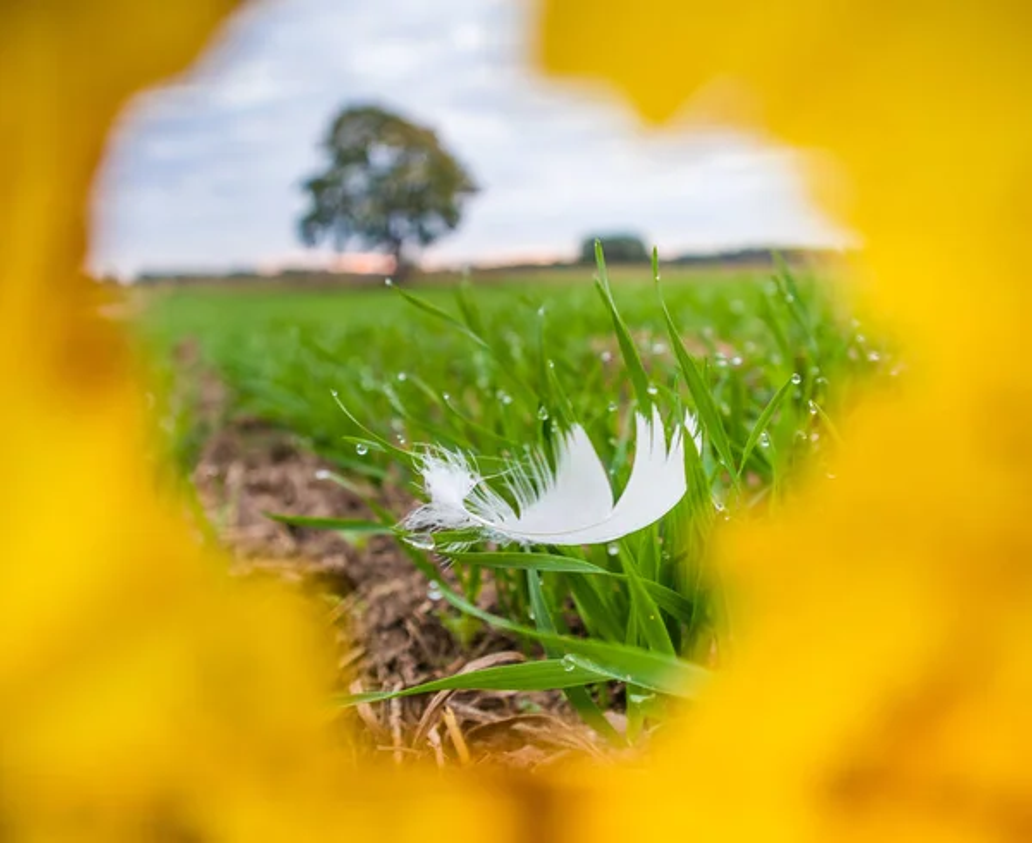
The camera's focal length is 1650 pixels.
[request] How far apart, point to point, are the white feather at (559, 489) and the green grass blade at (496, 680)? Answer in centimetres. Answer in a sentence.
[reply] The straight-line distance between the white feather at (559, 489) and the green grass blade at (496, 680) is 4.9 centimetres.
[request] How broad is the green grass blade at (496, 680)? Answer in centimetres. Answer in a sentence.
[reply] The physical width of the green grass blade at (496, 680) comes out to 0.6 centimetres.
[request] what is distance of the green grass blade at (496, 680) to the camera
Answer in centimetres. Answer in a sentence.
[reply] The green grass blade at (496, 680) is at a depth of 39.9 centimetres.
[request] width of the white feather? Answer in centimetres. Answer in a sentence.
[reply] The breadth of the white feather is about 2.7 centimetres.
